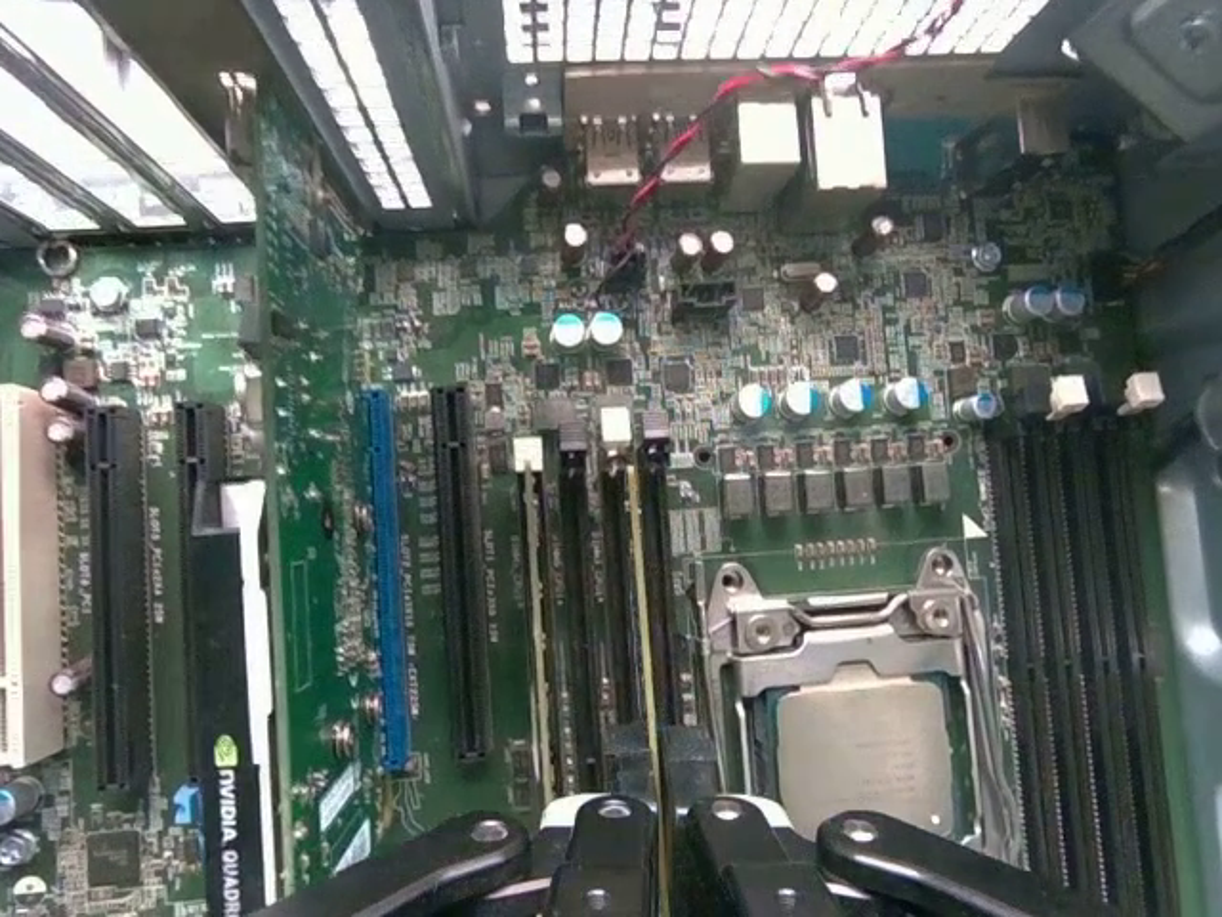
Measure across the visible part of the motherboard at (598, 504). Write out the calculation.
Real span ~ 28.1 cm
Edges: (55, 505), (1145, 503)
Span in the image = sqrt((1145 - 55)**2 + (505 - 503)**2) = 1090 px
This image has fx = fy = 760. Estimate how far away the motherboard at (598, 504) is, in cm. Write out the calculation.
Depth = focal length * real span / span in the image = 760 * 28.1 / 1090 = 19.6 cm
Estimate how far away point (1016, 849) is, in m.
0.191
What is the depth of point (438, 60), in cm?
13.1
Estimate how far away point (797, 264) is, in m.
0.197
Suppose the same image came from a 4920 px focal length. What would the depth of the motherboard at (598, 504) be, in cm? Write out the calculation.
Depth = focal length * real span / span in the image = 4920 * 28.1 / 1090 = 126.8 cm
